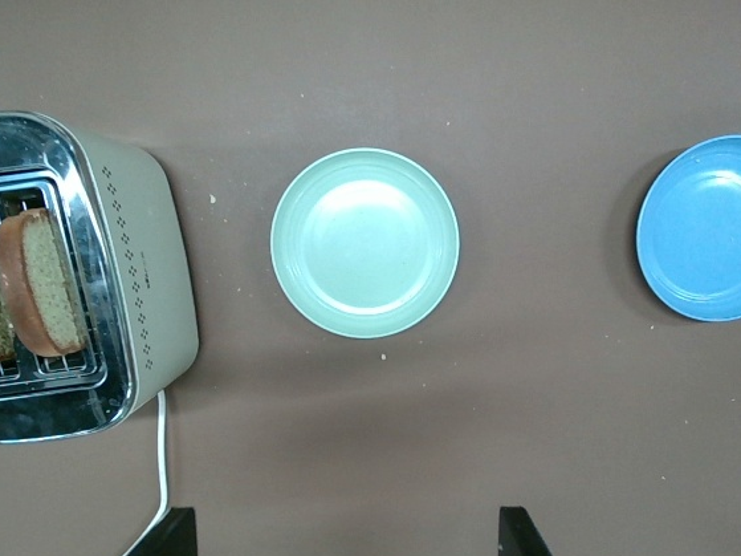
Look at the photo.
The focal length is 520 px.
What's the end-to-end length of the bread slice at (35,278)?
9.8 cm

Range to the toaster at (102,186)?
39.2 cm

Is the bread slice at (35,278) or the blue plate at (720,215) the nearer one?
the bread slice

